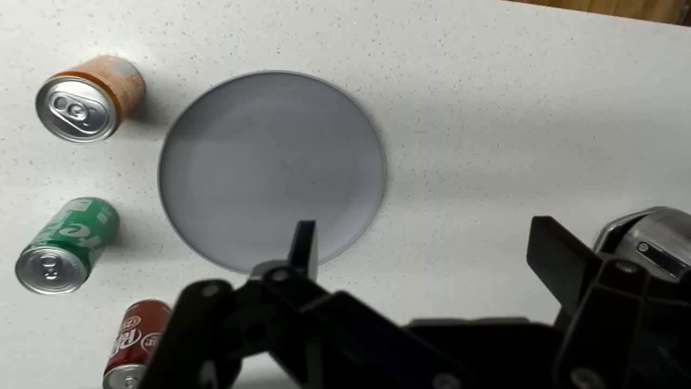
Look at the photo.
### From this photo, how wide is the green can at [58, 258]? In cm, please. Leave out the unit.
5.9

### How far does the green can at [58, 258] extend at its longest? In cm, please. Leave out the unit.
11.1

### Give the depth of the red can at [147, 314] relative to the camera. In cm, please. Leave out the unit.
48.6

